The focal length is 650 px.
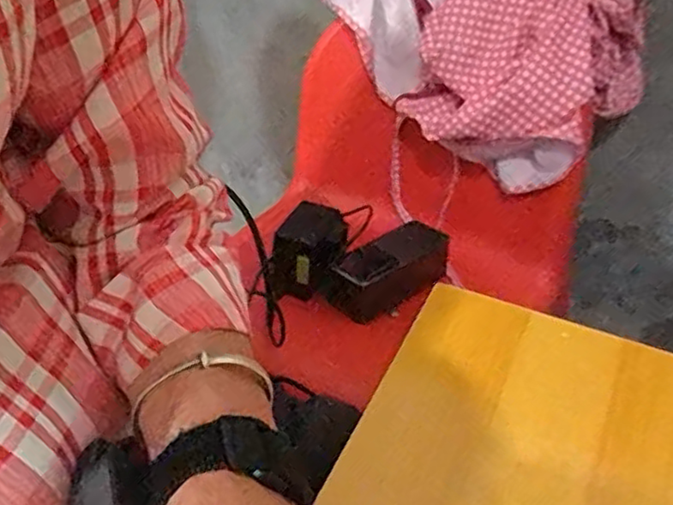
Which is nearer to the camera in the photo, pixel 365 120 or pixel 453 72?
pixel 453 72

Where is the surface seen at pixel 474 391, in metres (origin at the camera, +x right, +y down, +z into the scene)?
(0.067, 0.068, 0.328)

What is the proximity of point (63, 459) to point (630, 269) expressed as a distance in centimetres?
75.9

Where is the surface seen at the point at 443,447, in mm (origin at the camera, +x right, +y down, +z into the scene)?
(48, 88, 301)

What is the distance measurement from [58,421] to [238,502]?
8.5 centimetres

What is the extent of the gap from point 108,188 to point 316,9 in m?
0.616

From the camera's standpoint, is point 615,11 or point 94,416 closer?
point 94,416

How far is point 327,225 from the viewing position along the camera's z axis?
26.53 inches

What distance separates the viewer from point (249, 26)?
88.2 cm

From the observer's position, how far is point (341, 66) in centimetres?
70.9

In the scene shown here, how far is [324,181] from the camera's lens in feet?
2.573

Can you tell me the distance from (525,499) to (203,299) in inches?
6.31

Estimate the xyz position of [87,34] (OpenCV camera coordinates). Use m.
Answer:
(-0.082, -0.072, 0.210)

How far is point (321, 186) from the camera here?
0.789 m

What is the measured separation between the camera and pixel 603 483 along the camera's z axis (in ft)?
0.948

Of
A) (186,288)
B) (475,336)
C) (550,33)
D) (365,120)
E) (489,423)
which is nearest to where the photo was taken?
(186,288)

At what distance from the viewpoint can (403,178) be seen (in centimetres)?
75.1

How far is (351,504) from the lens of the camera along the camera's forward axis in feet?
0.920

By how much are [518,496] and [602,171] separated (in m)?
0.608

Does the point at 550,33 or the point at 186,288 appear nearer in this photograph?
the point at 186,288

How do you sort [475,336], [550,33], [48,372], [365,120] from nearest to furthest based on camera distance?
[48,372] < [475,336] < [550,33] < [365,120]

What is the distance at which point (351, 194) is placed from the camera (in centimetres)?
78.1

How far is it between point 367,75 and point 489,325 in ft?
1.334
